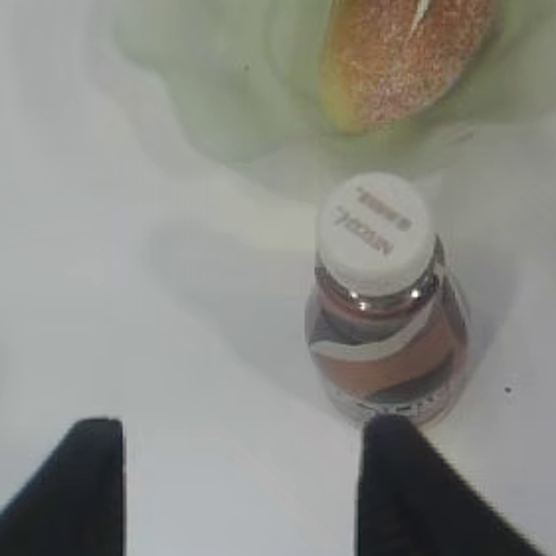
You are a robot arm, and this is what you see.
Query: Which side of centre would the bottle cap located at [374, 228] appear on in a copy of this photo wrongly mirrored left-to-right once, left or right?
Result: Left.
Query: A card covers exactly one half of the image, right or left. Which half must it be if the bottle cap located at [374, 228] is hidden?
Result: Right.
